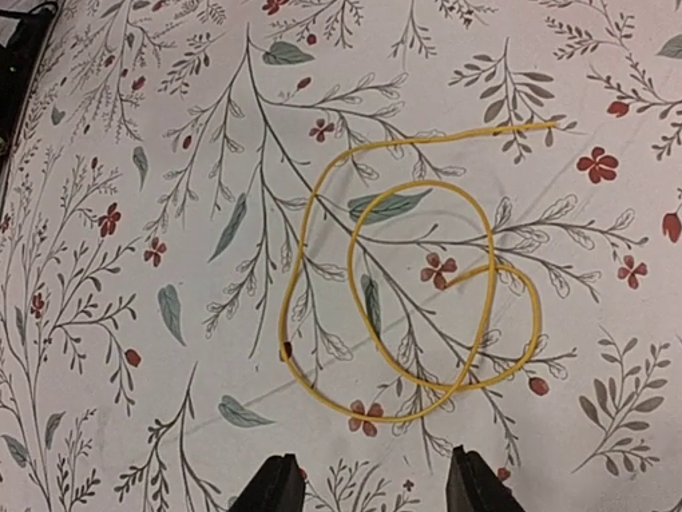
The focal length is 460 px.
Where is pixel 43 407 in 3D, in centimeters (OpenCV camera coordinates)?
(-17.5, 8.9, 21.9)

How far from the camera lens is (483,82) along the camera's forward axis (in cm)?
18.9

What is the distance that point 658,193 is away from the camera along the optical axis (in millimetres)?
150

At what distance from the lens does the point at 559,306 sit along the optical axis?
0.502 feet

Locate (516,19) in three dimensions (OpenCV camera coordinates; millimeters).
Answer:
(86, -117, 193)

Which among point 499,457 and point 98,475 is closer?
point 499,457

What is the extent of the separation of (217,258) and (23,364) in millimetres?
160

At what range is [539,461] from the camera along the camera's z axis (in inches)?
5.49

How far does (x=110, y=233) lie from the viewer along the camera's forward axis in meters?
0.236

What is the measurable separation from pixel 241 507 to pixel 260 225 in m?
0.145

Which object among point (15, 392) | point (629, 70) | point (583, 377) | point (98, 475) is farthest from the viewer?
point (15, 392)

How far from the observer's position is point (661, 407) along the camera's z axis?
0.425ft

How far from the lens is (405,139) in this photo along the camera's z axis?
0.630 ft

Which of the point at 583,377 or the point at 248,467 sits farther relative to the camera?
the point at 248,467

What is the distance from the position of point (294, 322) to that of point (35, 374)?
0.178 metres

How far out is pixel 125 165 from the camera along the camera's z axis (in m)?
0.249

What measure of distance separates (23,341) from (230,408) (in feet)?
0.543

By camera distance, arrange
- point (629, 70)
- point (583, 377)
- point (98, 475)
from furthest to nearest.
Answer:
point (98, 475) > point (629, 70) > point (583, 377)

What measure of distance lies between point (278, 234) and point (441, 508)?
0.428 feet

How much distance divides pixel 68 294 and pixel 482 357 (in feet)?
0.736

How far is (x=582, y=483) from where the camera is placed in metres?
0.132

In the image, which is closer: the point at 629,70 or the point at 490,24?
the point at 629,70

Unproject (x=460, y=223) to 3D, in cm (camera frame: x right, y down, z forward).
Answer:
(4.7, -1.2, 17.4)
